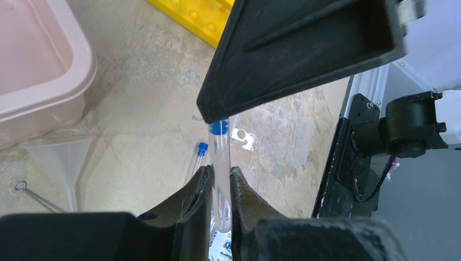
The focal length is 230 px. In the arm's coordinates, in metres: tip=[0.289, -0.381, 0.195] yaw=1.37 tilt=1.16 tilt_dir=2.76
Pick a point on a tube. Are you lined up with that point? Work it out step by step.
Tube: pixel (219, 161)
Where the gripper would land if lowered vertically: (221, 172)
Offset right in the image: about -0.004 m
Offset up in the image: about 0.005 m
Image right, in the arm's axes = (cos(yaw), sin(yaw)) = (cos(1.37), sin(1.37)) = (0.199, 0.980)
Image up, in the arm's axes = (-sin(yaw), cos(yaw)) = (-0.980, 0.199)
Move = offset right * image right + offset up * image up = -0.004 * (0.199, 0.980) + 0.005 * (-0.980, 0.199) = (-0.006, -0.003) m
Goal = tip + move = (0.289, -0.381) + (-0.006, -0.003) = (0.283, -0.384) m
Distance to move = sqrt((-0.006)^2 + (-0.003)^2) = 0.007 m
Lined up (within 0.02 m)? 0.007 < 0.02, so yes
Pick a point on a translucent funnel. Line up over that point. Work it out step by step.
Translucent funnel: pixel (60, 154)
Where the gripper would land if lowered vertically: (221, 172)
Offset right in the image: about -0.134 m
Offset up in the image: about 0.033 m
Image right, in the arm's axes = (cos(yaw), sin(yaw)) = (cos(1.37), sin(1.37)) = (0.199, 0.980)
Image up, in the arm's axes = (-sin(yaw), cos(yaw)) = (-0.980, 0.199)
Move = offset right * image right + offset up * image up = -0.134 * (0.199, 0.980) + 0.033 * (-0.980, 0.199) = (-0.059, -0.125) m
Goal = tip + move = (0.289, -0.381) + (-0.059, -0.125) = (0.230, -0.506) m
Distance to move = sqrt((-0.059)^2 + (-0.125)^2) = 0.138 m
Already lined up (within 0.02 m)? 0.138 >= 0.02, so no
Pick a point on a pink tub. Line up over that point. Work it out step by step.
Pink tub: pixel (47, 56)
Where the gripper would land if lowered vertically: (221, 172)
Offset right in the image: about -0.165 m
Offset up in the image: about 0.146 m
Image right, in the arm's axes = (cos(yaw), sin(yaw)) = (cos(1.37), sin(1.37)) = (0.199, 0.980)
Image up, in the arm's axes = (-sin(yaw), cos(yaw)) = (-0.980, 0.199)
Move = offset right * image right + offset up * image up = -0.165 * (0.199, 0.980) + 0.146 * (-0.980, 0.199) = (-0.176, -0.133) m
Goal = tip + move = (0.289, -0.381) + (-0.176, -0.133) = (0.113, -0.514) m
Distance to move = sqrt((-0.176)^2 + (-0.133)^2) = 0.221 m
Already lined up (within 0.02 m)? 0.221 >= 0.02, so no
